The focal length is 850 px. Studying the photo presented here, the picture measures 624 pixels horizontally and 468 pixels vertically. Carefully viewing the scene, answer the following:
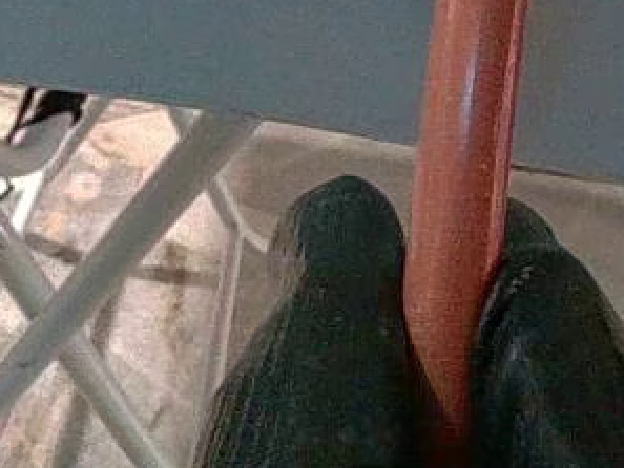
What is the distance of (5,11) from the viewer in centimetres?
12.4

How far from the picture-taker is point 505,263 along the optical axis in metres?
0.074

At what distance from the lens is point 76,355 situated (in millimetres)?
552

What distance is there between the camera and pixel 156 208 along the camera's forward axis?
42.6cm

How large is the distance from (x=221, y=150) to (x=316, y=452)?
0.344 m

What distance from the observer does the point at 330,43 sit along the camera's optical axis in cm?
12.4

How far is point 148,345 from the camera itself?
0.963 m

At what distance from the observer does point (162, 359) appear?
952 millimetres

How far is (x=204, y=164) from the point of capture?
15.90 inches

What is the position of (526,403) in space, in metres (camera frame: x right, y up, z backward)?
(0.016, -0.012, -0.062)

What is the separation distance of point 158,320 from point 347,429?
950 millimetres

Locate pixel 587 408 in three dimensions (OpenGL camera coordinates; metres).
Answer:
(0.019, -0.012, -0.060)

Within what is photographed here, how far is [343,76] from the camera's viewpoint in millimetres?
127

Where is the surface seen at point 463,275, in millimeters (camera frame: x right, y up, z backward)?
(13, -4, -72)

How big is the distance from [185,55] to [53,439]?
2.651ft
